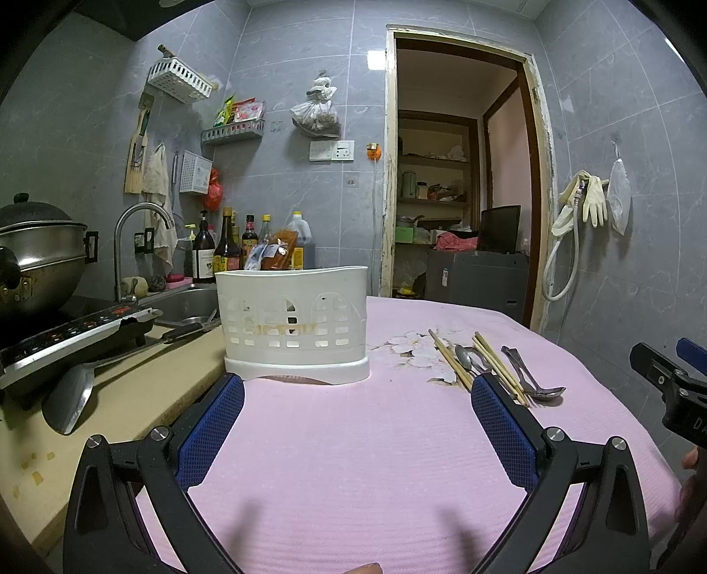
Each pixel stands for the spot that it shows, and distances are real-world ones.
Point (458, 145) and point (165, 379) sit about 259 cm from each other.
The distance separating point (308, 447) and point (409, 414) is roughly 10 cm.
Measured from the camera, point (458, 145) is 204 cm away.
